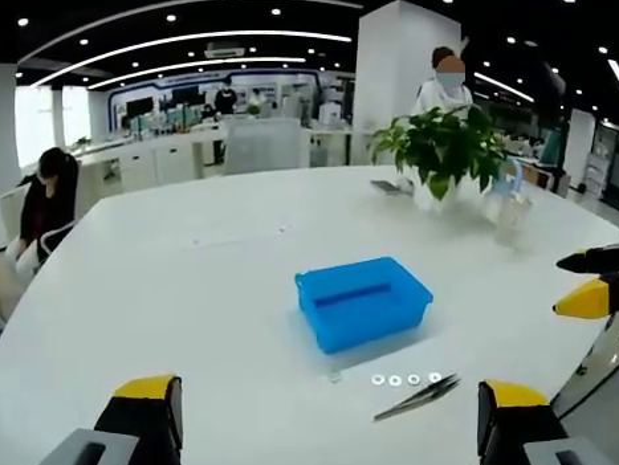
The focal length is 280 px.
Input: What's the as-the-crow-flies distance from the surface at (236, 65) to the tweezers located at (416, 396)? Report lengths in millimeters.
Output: 5593
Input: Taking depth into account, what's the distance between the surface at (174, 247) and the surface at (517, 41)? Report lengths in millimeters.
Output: 4436
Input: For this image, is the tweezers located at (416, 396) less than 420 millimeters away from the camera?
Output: yes
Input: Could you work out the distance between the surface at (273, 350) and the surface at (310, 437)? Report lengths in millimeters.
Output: 133
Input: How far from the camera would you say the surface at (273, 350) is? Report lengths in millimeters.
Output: 343
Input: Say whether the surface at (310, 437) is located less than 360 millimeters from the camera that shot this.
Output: yes
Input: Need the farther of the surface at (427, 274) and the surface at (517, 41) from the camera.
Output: surface at (517, 41)
